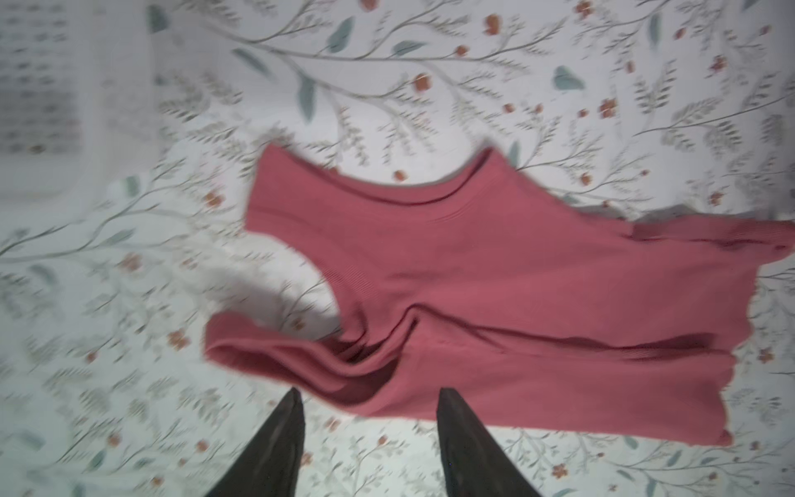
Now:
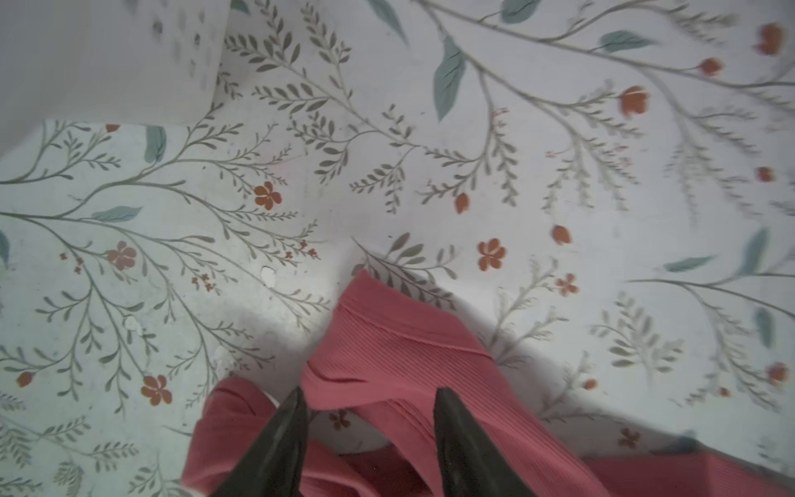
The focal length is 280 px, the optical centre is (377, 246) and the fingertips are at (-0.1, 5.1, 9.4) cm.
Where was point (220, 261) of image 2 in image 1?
[195, 249]
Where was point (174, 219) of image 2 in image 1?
[158, 229]
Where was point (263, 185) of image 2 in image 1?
[209, 193]
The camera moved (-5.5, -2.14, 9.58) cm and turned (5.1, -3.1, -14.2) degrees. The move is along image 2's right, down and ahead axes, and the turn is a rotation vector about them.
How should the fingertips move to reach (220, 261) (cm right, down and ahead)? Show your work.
Match in image 1: (195, 249)
Lens distortion: small
Without the rotation = (195, 249) rotated by (-5.1, 3.1, 14.2) degrees = (218, 232)
Shift in y = 232 - 261 = -29 px
Pixels from centre = 232 - 246 = -14 px
Depth = (focal length * move down - pixels from centre * move ahead) / shift = (280 * (-2.14) - (-14) * 9.58) / (-29) = (-599.2 - (-134.12)) / (-29) = -465.08 / (-29) = 16.0 cm
Right of the camera = (x - centre x) * depth / focal length = (220 - 377) * 16.0 / 280 = -9.0 cm
Down from the camera = (y - centre y) * depth / focal length = (261 - 246) * 16.0 / 280 = 0.9 cm
Offset = (right, down, depth) - fingertips = (-9.0, 0.9, 16.0) - (-0.1, 5.1, 9.4) = (-8.9, -4.2, 6.6) cm
Is that point where the fingertips would close? no
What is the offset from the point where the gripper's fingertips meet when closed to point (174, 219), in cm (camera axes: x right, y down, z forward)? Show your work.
Match in image 1: (158, 229)
Lens distortion: small
Without the rotation = (158, 229) rotated by (-5.1, 3.1, 14.2) degrees = (190, 205)
Shift in x = 190 - 174 = 16 px
Pixels from centre = 190 - 377 = -187 px
Depth = (focal length * move right - pixels from centre * move ahead) / shift = (280 * (-5.5) - (-187) * 9.58) / 16 = (-1540 - (-1791.46)) / 16 = 251.46 / 16 = 15.7 cm
Right of the camera = (x - centre x) * depth / focal length = (174 - 377) * 15.7 / 280 = -11.4 cm
Down from the camera = (y - centre y) * depth / focal length = (219 - 246) * 15.7 / 280 = -1.5 cm
Offset = (right, down, depth) - fingertips = (-11.4, -1.5, 15.7) - (-0.1, 5.1, 9.4) = (-11.3, -6.6, 6.3) cm
Is that point where the fingertips would close? no
